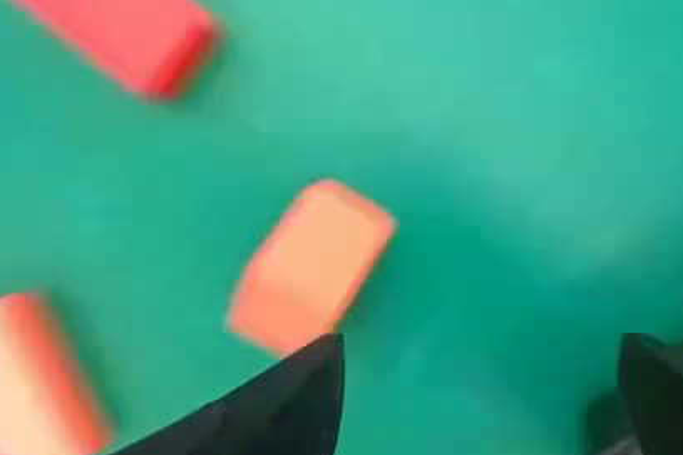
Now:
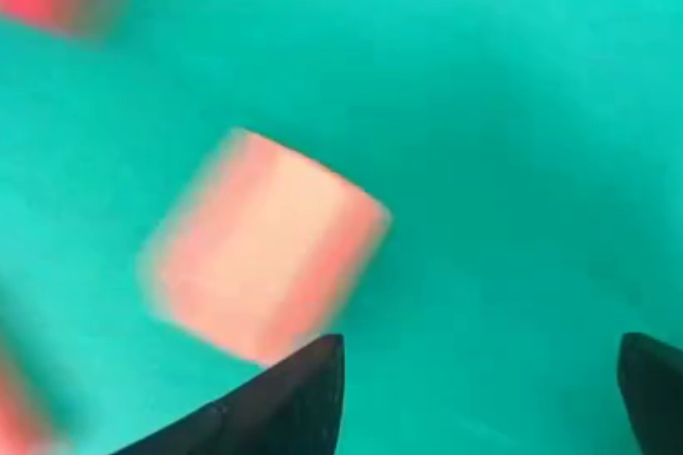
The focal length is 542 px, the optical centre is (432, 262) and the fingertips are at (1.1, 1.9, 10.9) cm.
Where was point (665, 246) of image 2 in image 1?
[560, 246]
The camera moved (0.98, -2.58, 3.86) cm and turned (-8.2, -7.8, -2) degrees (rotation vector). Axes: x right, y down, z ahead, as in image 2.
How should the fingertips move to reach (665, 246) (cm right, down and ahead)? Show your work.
Same point in image 1: (560, 246)
Lens distortion: small
Corrected for the turn = (560, 246) rotated by (8.2, 7.8, 2) degrees = (646, 171)
Disparity in y = 171 - 246 = -75 px
Pixels from centre = 171 - 262 = -91 px
Depth = (focal length · move down - pixels from centre · move ahead) / disparity = (542 · (-2.58) - (-91) · 3.86) / (-75) = (-1398.36 - (-351.26)) / (-75) = -1047.1 / (-75) = 14.0 cm
Right of the camera = (x - centre x) · depth / focal length = (665 - 432) · 14.0 / 542 = 6.0 cm
Down from the camera = (y - centre y) · depth / focal length = (246 - 262) · 14.0 / 542 = -0.4 cm
From the fingertips = (right, down, depth) - fingertips = (6.0, -0.4, 14.0) - (1.1, 1.9, 10.9) = (4.9, -2.3, 3.1) cm
If I closed now, would that point be between the fingertips? no
